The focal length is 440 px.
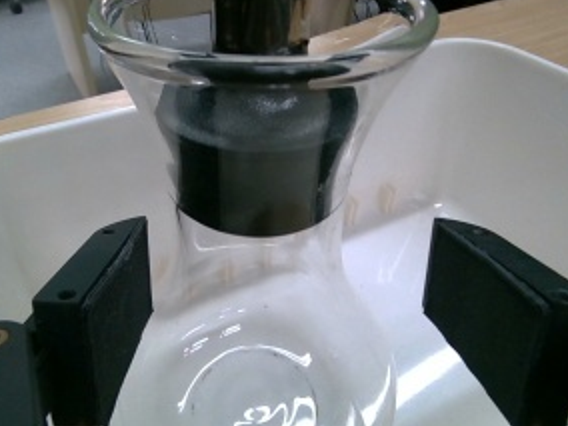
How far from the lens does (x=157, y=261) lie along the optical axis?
0.192 m

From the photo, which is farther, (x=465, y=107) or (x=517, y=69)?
(x=465, y=107)

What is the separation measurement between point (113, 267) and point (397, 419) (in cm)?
13.6

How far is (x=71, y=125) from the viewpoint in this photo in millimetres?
145

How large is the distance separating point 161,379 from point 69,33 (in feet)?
5.229

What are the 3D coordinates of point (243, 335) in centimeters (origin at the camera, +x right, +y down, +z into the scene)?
(-1.8, 5.3, 18.6)

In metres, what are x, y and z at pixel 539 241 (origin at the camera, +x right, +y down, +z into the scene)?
(0.121, 0.013, 0.215)

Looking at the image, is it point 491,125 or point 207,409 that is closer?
point 207,409

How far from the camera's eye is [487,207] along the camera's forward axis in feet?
0.776

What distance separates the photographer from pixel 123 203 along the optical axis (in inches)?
6.67

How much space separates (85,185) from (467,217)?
0.647ft

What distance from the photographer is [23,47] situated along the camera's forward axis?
2.047 metres

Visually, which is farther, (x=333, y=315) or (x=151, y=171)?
(x=333, y=315)

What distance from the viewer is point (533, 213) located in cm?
21.5

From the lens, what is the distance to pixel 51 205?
15.4cm

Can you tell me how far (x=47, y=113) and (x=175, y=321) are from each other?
235mm

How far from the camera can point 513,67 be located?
0.671 ft

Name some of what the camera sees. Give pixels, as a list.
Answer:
- black stopper (261, 179)
